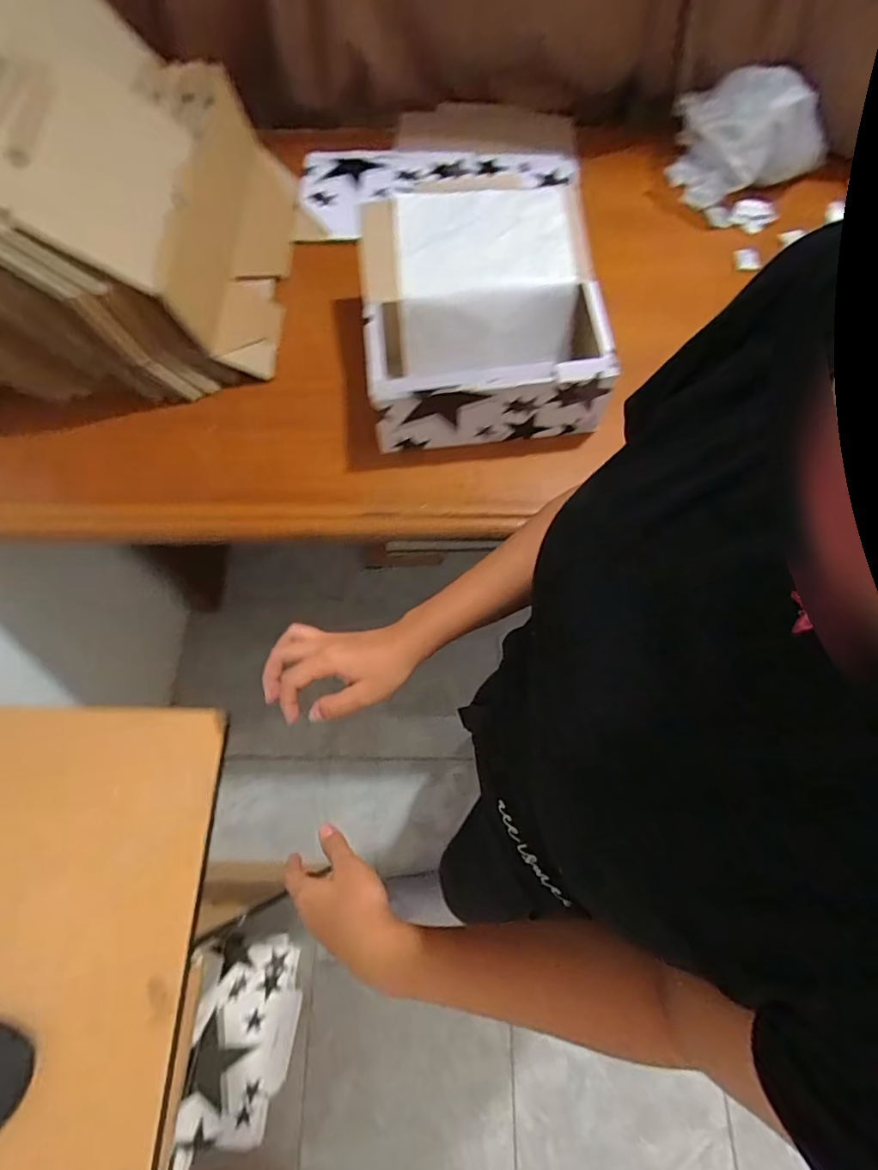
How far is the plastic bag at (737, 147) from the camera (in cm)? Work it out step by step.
Endpoints: (667, 174), (822, 122)
Real size ~ 24.6 cm
Size in pixels = sqrt((822 - 667)**2 + (174 - 122)**2) = 163 px
Focal length ~ 550 px
Distance = focal length * real size / size in pixels = 550 * 24.6 / 163 = 83.0 cm
